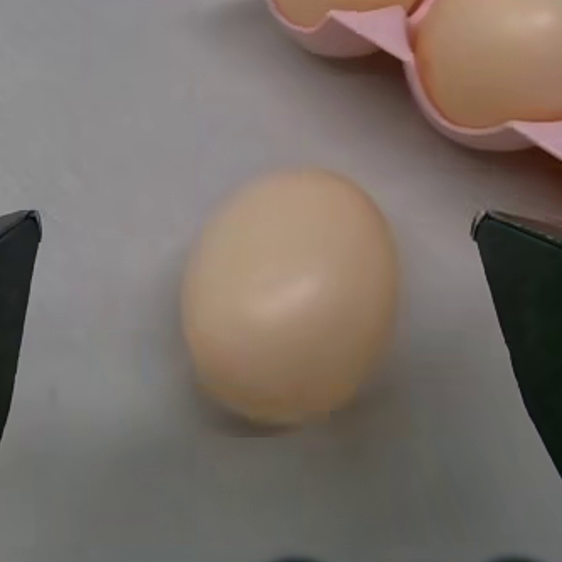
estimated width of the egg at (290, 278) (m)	0.03
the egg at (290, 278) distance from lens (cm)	10
